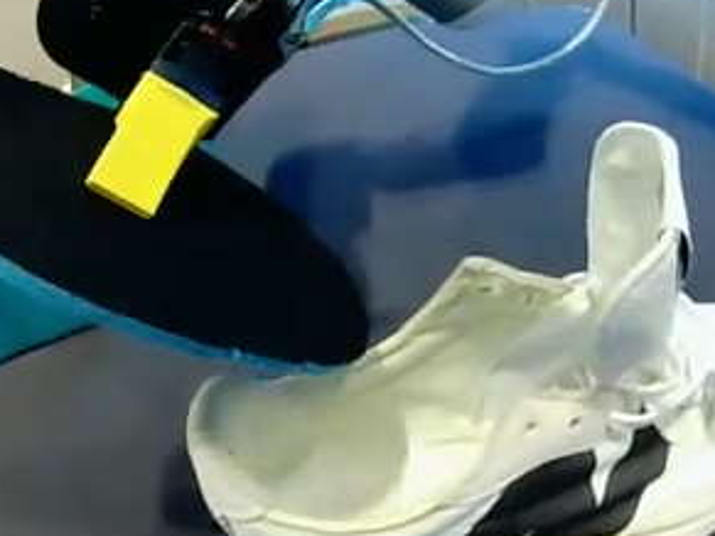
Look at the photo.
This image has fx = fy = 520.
Distance of pixel (300,247) from camera < 100 millimeters? Reply YES or NO.
NO
Can you tell how far pixel (669,446) is from the camera? Use mm.
around 163 millimeters
Give the 3D distance separating pixel (70,220) and pixel (300,247). Use mm.
around 87 millimeters
does pixel (70,220) exceed 190 millimeters in distance from the camera
Reply YES or NO.
NO
From this vantage point, how far off is pixel (426,215)? Use mm.
around 416 millimeters
Depth order question: does pixel (522,429) come after pixel (495,40) going away from the camera? Reply YES or NO.
NO
How far from the camera would you say pixel (156,485) is? Use mm.
around 284 millimeters
